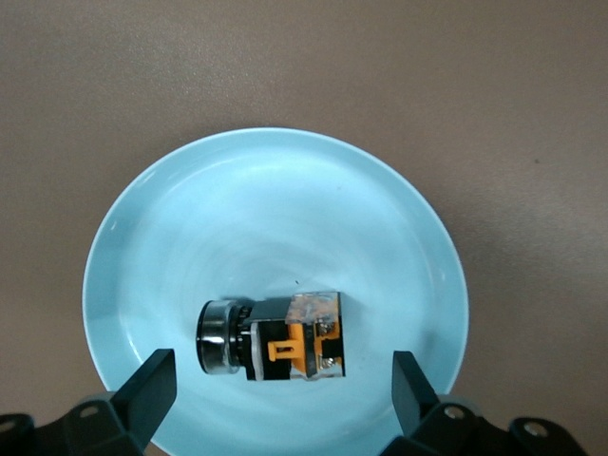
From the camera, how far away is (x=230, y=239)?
0.186 meters

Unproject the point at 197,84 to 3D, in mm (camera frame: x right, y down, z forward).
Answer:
(-52, -71, 175)

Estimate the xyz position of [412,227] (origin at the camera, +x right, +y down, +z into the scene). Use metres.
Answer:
(0.050, -0.002, 0.174)

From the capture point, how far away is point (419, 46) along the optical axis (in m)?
0.167

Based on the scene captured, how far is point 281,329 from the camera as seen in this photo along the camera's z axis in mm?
160

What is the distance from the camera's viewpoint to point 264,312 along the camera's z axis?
0.554 feet

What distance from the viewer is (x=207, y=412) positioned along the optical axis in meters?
0.206

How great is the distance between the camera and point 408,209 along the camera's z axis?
0.170 m

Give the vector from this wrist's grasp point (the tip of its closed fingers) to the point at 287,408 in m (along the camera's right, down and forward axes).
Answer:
(-0.001, 0.036, 0.040)

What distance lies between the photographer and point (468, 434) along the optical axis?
0.096 m

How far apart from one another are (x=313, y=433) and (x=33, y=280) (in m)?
0.176

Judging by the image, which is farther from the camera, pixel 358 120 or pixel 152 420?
pixel 358 120

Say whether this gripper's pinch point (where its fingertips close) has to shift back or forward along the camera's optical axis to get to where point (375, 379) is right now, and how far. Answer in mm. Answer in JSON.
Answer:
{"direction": "forward", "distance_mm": 33}

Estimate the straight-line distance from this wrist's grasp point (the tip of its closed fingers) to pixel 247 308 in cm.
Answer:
3.5

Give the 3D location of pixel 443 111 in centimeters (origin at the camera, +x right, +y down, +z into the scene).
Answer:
(6.4, -5.7, 17.3)

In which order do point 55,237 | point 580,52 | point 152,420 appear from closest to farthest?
point 152,420
point 580,52
point 55,237

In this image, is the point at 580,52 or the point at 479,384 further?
the point at 479,384

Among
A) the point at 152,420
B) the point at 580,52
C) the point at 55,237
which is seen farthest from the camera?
the point at 55,237

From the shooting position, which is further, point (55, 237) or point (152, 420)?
point (55, 237)

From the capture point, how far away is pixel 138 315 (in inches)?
7.67

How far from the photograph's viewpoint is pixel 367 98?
0.173 m

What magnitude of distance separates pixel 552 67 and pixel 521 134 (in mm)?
31

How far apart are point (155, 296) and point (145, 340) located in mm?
26

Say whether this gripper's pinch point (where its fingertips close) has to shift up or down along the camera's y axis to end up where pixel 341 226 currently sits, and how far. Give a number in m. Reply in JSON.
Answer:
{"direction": "up", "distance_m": 0.065}

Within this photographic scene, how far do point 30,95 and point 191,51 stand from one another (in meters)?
0.083

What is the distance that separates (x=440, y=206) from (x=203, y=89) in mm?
128

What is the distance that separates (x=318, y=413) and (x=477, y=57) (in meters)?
0.198
